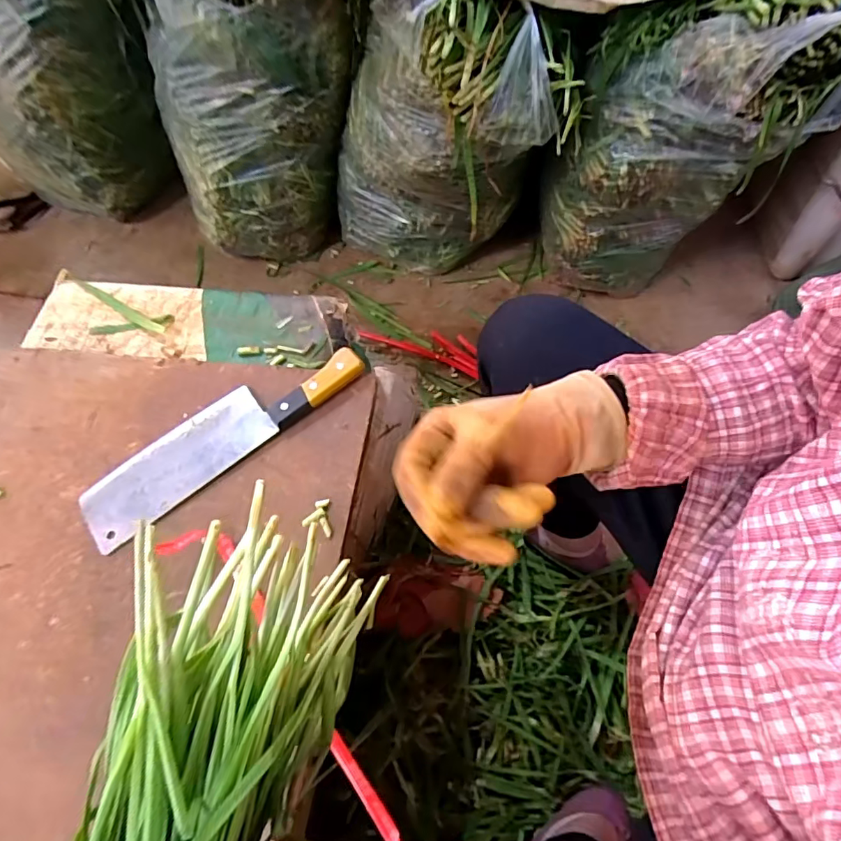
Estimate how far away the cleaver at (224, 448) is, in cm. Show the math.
Edges: (87, 530), (346, 348)
Actual size ≈ 29.7 cm
Size in the image = √((346 - 87)² + (530 - 348)²) = 317 px
Focal length ≈ 490 px
Depth = focal length · actual size / size in the image = 490 · 29.7 / 317 = 45.9 cm
